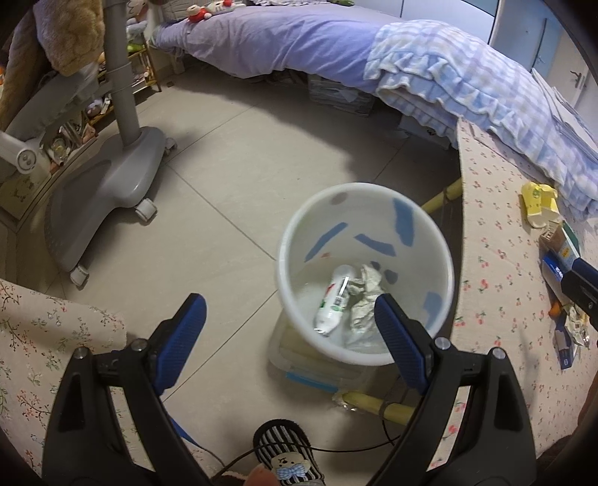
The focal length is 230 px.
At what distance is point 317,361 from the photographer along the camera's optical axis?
1.053ft

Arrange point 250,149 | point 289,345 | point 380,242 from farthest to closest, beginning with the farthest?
point 250,149 > point 289,345 > point 380,242

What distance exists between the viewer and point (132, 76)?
440mm

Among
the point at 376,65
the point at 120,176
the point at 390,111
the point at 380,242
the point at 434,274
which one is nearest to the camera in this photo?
the point at 434,274

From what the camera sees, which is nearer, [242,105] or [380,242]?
[380,242]

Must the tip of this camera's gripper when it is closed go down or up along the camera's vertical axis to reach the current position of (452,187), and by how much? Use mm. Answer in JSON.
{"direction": "up", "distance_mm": 141}

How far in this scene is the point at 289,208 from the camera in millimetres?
602

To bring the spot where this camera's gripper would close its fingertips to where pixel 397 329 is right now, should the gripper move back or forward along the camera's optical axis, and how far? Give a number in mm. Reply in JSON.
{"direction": "back", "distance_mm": 49}

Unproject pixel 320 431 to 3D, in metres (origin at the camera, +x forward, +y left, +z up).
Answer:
(0.344, -0.063, -0.406)

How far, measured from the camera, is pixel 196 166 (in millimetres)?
685

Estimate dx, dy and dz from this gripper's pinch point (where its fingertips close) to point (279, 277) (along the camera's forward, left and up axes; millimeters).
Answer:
(60, 8, 0)

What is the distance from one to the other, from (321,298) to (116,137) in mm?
913

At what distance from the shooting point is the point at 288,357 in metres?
0.32

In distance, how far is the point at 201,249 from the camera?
54.6 cm

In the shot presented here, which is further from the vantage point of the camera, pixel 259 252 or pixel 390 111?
pixel 390 111

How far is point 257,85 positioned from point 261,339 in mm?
1087

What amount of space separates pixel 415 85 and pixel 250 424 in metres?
0.79

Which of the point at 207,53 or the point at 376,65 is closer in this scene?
the point at 376,65

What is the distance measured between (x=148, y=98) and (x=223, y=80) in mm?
490

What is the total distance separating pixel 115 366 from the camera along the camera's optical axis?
5.4 cm

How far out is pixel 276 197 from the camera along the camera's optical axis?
619mm

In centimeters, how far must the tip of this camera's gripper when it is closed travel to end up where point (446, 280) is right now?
17.6

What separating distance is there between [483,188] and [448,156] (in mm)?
650

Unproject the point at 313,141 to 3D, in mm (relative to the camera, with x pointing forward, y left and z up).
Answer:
(731, -79, 319)

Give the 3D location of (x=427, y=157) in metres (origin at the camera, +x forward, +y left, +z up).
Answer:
(0.712, -0.510, 0.290)

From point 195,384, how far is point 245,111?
93.8cm

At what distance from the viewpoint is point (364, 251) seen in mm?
346
